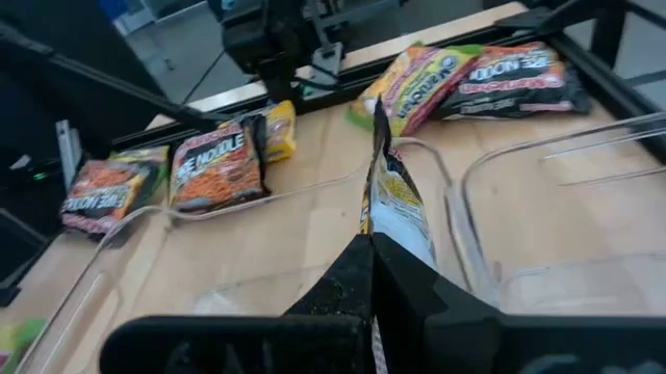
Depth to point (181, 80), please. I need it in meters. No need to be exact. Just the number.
3.61

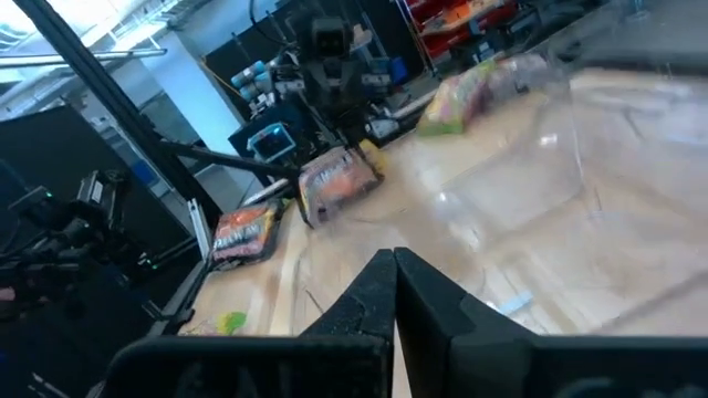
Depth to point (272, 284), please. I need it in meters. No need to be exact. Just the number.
0.50

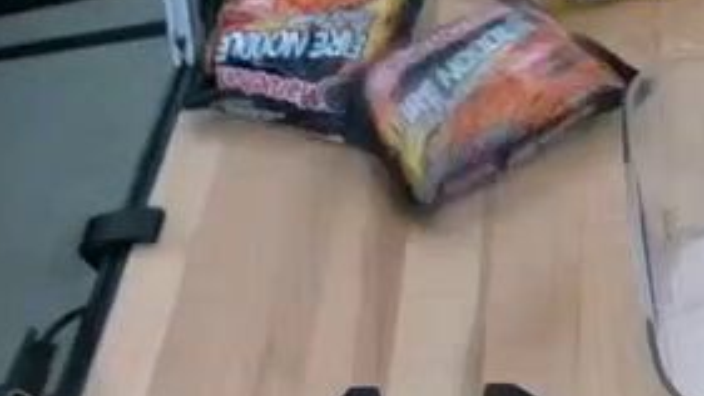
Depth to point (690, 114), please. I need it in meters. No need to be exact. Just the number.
0.45

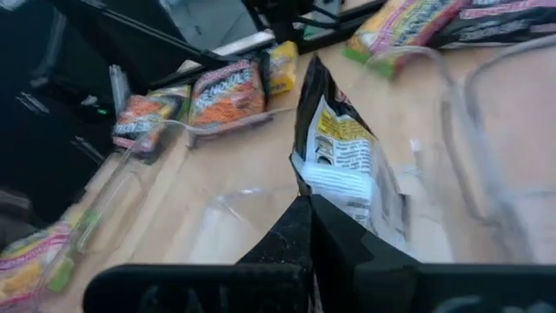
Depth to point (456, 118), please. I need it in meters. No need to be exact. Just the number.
0.26

